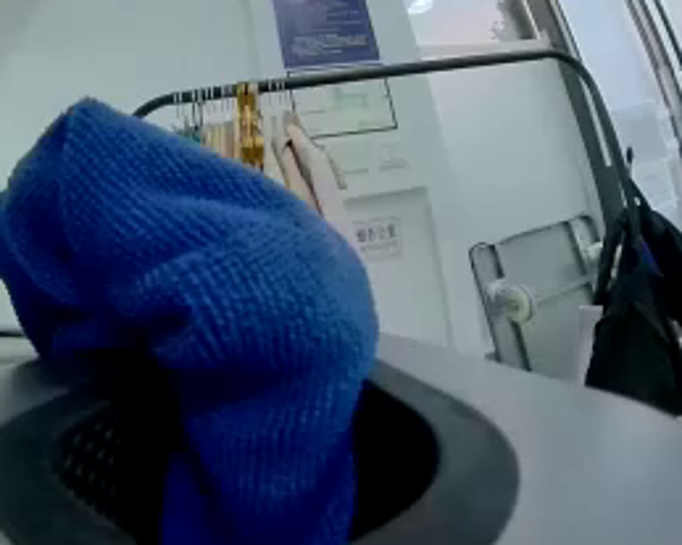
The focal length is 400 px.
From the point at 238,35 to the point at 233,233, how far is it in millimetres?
1153

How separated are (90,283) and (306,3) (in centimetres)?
122.7

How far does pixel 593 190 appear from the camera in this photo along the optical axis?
1.75 metres

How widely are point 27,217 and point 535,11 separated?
2.23 metres

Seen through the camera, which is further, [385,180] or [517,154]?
[517,154]

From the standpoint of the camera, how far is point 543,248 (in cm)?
163.9

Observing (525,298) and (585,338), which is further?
(525,298)

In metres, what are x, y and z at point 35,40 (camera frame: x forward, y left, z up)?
(0.828, 0.918, 0.640)

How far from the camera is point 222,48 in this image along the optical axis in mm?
969

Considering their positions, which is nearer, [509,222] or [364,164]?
[364,164]

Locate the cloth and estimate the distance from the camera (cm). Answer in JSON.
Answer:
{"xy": [190, 333], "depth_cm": 7.1}

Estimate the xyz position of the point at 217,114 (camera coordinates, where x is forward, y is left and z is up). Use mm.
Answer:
(650, 220, 277)

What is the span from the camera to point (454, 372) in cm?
9.5

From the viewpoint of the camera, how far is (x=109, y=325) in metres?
0.08

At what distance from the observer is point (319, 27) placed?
102.1 centimetres

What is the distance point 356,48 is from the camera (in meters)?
1.05

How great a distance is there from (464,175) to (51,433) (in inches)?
64.59

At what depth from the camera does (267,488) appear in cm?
8.6
